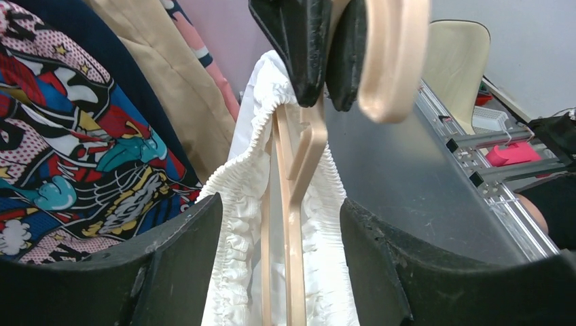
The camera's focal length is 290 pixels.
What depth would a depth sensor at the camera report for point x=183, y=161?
Approximately 454mm.
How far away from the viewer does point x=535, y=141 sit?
Approximately 795mm.
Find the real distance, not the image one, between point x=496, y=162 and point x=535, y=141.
Approximately 166mm.
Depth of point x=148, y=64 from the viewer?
Approximately 351mm.
